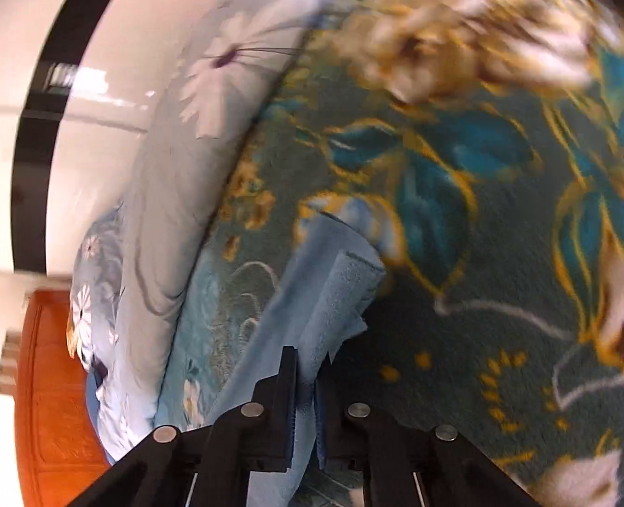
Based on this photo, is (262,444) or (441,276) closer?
(262,444)

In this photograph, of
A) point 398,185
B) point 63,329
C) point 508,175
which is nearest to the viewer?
point 508,175

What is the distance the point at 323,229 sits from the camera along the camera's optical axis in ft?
0.503

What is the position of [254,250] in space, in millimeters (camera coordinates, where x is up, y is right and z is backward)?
(3, -47, -229)

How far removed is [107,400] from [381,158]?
0.992 metres

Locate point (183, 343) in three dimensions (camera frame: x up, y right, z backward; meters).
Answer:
(-0.125, -0.182, -0.356)

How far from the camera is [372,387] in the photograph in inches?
4.93

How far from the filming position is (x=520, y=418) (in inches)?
2.76

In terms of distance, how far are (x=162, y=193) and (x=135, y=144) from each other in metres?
1.423

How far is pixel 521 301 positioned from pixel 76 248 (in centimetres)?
206.3

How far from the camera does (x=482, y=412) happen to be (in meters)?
0.083

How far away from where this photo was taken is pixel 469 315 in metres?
0.097

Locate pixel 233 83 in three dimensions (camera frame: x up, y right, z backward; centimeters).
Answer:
(16.0, -7.1, -22.2)

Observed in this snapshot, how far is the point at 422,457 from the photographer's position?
5.9 centimetres

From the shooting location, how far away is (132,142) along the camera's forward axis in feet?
4.309

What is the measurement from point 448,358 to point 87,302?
1.162 meters

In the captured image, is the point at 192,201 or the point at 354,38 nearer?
the point at 354,38

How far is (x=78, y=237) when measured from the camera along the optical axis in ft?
4.441

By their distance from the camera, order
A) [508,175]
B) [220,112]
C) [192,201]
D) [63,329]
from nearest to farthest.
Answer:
[508,175] → [220,112] → [192,201] → [63,329]

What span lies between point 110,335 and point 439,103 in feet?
3.488

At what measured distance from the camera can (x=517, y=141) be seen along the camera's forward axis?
88mm

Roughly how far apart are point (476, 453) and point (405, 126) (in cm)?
14.4

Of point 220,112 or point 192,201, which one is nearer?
point 220,112
